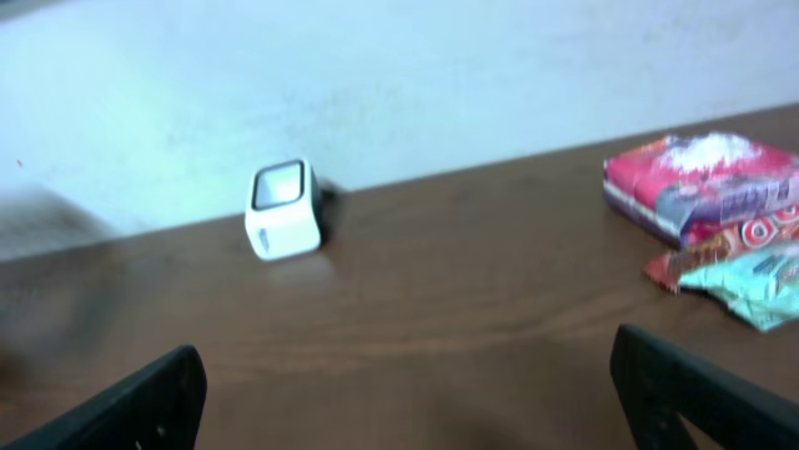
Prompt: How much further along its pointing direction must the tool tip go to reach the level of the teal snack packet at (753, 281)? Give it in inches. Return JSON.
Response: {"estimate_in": 6.4}

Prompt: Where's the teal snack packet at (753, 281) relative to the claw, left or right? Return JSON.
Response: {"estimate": "right"}

